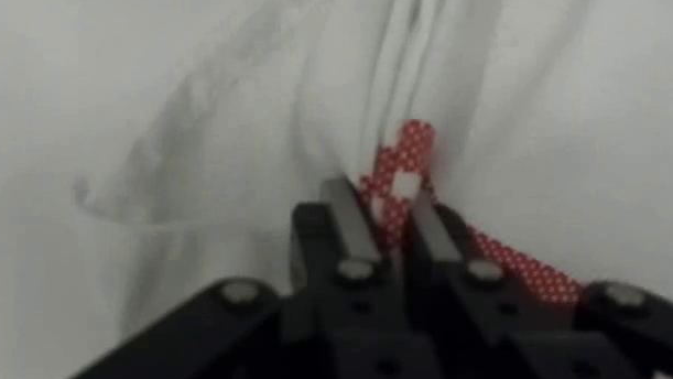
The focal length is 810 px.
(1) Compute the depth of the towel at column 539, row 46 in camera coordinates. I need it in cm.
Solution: 19 centimeters.
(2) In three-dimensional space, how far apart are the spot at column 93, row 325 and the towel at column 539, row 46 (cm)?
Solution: 12 centimeters.
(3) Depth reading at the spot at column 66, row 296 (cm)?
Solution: 19 centimeters.
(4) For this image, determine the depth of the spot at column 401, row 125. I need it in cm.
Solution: 17 centimeters.
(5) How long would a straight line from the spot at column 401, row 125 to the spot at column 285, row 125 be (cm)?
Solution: 3 centimeters.
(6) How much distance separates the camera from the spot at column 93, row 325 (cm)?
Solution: 19 centimeters.
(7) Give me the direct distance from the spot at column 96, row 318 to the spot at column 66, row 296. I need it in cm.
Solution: 1 centimeter.
